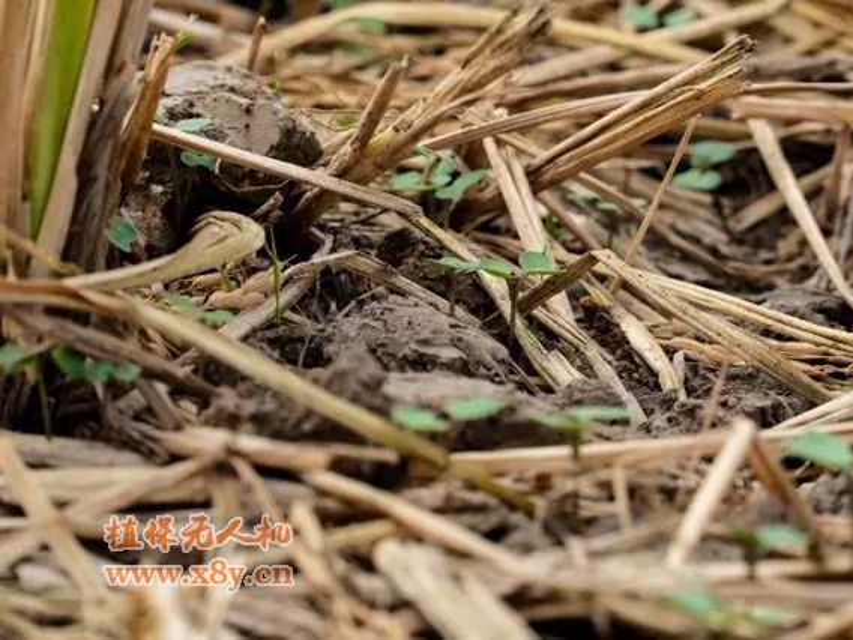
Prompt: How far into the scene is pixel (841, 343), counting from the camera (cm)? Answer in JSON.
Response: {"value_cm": 60.6}

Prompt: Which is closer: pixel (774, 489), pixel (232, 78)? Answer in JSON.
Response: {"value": "pixel (774, 489)"}

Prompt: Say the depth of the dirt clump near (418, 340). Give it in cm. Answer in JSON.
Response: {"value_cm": 56.0}

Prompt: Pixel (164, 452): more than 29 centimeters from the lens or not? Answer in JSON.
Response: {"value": true}

